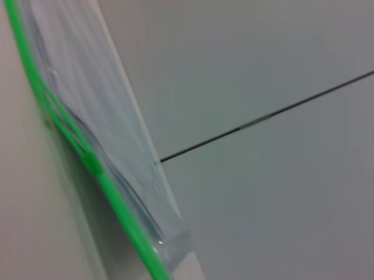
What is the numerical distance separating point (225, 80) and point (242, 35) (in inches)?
2.48

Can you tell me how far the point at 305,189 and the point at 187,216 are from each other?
156mm

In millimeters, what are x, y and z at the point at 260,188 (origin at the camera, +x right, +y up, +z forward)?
(89, -61, 456)

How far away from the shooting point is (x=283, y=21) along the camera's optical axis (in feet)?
1.483

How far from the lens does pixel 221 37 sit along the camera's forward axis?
47.2cm

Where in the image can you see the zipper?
(87,157)

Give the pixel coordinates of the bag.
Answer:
[99,116]

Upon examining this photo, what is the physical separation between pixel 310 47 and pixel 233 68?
9.8cm

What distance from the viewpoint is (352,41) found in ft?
1.390

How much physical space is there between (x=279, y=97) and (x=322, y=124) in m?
0.063

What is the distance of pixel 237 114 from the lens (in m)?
0.462

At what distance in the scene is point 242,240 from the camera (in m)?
0.457

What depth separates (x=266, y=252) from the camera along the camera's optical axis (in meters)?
0.453

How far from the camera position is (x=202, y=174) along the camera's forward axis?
0.465 meters

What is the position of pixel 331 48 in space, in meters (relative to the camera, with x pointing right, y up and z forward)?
(0.169, 0.112, 0.430)

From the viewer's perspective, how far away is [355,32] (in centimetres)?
42.3
